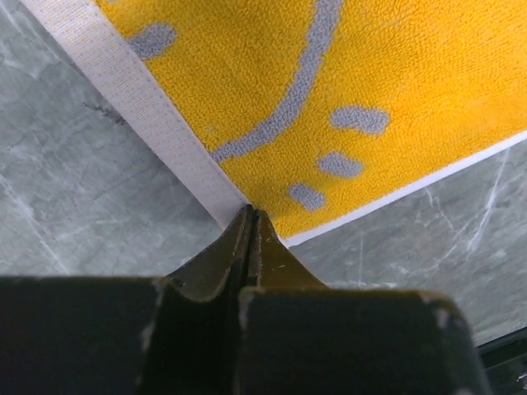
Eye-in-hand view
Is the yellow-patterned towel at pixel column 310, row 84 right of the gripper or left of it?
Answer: Right.
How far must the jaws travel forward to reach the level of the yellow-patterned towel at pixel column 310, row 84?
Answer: Approx. 1.9 centimetres.
